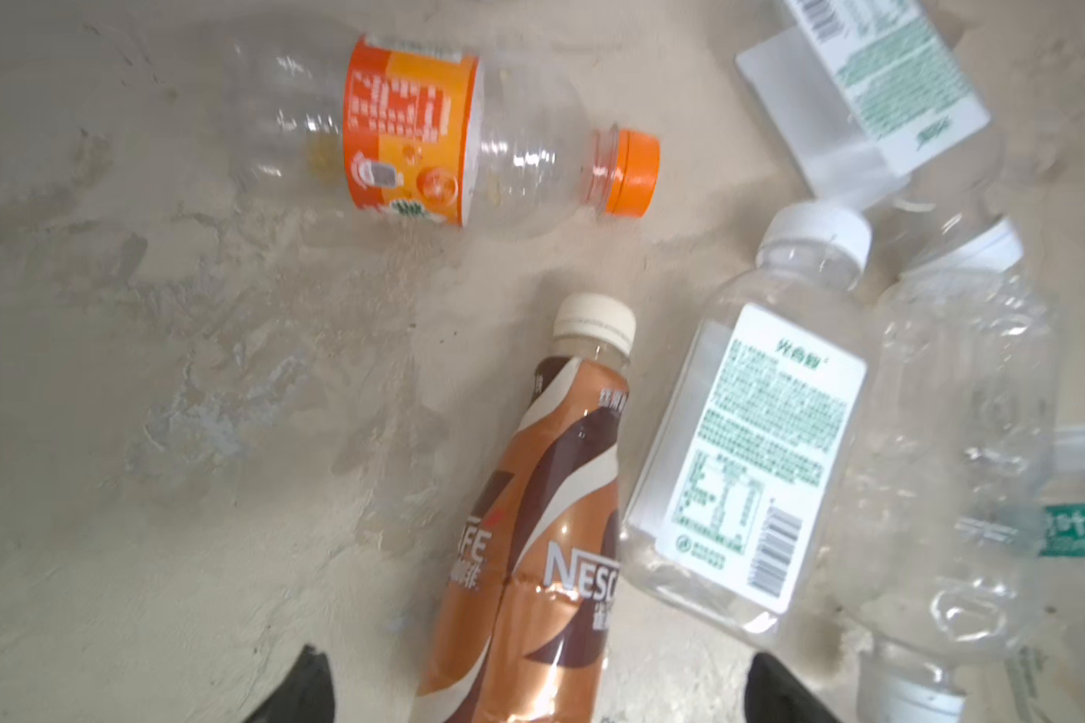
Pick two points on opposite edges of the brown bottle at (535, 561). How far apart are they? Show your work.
Physical size: about 5.3 cm
Edge pixels: (459, 540), (616, 583)
Size in pixels = sqrt((616 - 459)^2 + (583 - 540)^2) = 163 px
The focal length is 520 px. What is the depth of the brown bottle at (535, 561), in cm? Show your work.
Depth = focal length * physical size / size in pixels = 520 * 5.3 / 163 = 16.9 cm
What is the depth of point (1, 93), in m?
0.21
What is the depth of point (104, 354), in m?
0.21
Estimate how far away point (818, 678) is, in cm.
22.0
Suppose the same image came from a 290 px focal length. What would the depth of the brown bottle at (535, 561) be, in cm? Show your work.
Depth = focal length * physical size / size in pixels = 290 * 5.3 / 163 = 9.4 cm
